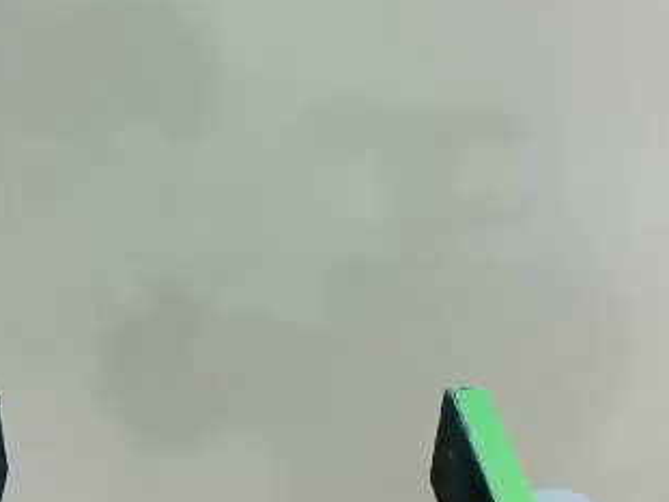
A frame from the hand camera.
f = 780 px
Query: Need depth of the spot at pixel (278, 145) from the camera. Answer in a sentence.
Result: Looking through the camera, the spot at pixel (278, 145) is about 27.1 centimeters away.
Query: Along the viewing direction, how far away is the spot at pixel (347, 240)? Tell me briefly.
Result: The depth of the spot at pixel (347, 240) is 27.9 centimeters.
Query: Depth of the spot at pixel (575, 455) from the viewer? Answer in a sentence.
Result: The z-distance from the camera to the spot at pixel (575, 455) is 31.0 centimeters.
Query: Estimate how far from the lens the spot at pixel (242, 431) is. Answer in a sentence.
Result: The camera is separated from the spot at pixel (242, 431) by 26.4 centimeters.
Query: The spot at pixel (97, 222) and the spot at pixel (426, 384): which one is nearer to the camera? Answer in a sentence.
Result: From the camera's viewpoint, the closer of the spot at pixel (97, 222) and the spot at pixel (426, 384) is the spot at pixel (97, 222).
